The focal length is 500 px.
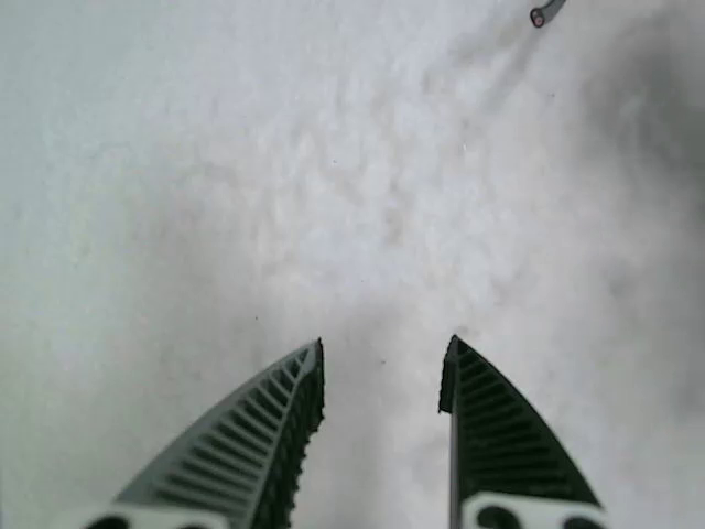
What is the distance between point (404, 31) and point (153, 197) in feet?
0.397

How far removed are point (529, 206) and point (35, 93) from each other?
0.233 m

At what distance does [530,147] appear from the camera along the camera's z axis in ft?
0.555

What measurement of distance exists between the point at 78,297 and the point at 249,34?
131mm

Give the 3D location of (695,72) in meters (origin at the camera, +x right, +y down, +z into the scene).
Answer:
(0.110, -0.062, 0.159)

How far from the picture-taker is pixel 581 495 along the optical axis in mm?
81

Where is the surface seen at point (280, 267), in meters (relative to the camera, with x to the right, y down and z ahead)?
(-0.027, 0.001, 0.185)

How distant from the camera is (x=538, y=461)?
89 millimetres

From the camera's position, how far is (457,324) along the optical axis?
163 millimetres

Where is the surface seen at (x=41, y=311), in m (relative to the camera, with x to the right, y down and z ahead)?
(-0.131, 0.020, 0.210)

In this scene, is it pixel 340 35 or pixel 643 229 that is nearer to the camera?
pixel 643 229

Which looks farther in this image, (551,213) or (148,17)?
(148,17)

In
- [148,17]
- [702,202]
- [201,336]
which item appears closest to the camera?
[702,202]

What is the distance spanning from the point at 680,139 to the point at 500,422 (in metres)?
0.117

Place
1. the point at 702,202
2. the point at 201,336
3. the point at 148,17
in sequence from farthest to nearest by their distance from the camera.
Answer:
the point at 148,17 > the point at 201,336 > the point at 702,202

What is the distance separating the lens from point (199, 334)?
0.188 m

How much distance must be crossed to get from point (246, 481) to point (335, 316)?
9.4 centimetres

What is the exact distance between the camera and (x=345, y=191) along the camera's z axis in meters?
0.184

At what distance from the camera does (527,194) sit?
0.166m

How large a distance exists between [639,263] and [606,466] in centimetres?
6.1

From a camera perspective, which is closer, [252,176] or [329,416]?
[329,416]

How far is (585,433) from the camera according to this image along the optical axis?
146 mm

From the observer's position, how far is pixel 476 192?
171mm
